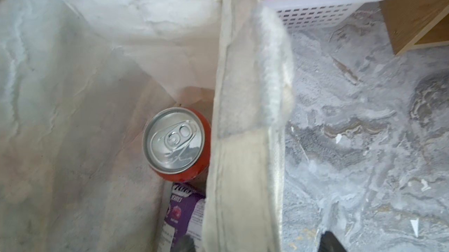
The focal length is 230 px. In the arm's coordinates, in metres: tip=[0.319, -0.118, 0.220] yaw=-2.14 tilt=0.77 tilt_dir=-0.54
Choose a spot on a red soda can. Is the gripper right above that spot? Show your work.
Red soda can: pixel (178, 144)
Where the gripper would land: (258, 208)
Gap right in the image ≈ -0.063 m
Gap up in the image ≈ 0.054 m
Image right, in the arm's axes = (cos(yaw), sin(yaw)) = (cos(-2.14), sin(-2.14)) = (-0.539, -0.842)
Image up, in the arm's axes = (-sin(yaw), cos(yaw)) = (0.842, -0.539)
Move = gap right * image right + gap up * image up = -0.063 * (-0.539, -0.842) + 0.054 * (0.842, -0.539) = (0.079, 0.024) m
Goal = tip + move = (0.319, -0.118) + (0.079, 0.024) = (0.398, -0.094) m
Distance to move = sqrt(0.079^2 + 0.024^2) = 0.083 m
Lined up (within 0.02 m)? 0.083 >= 0.02, so no
